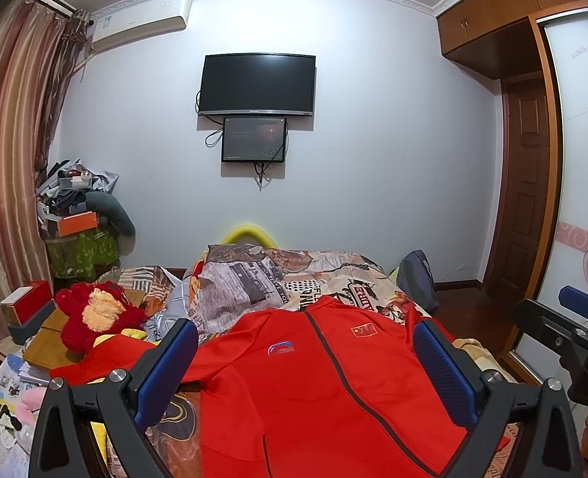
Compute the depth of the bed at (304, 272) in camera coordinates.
Roughly 0.97 metres from the viewpoint.
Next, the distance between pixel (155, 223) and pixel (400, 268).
1.81 metres
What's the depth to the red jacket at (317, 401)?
I'd say 0.38 metres.
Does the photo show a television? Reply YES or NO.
YES
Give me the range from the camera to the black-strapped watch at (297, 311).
No black-strapped watch in view, so I can't say.
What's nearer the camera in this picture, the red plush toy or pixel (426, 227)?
The red plush toy, by the look of it.
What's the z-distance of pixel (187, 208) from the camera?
About 1.64 metres.
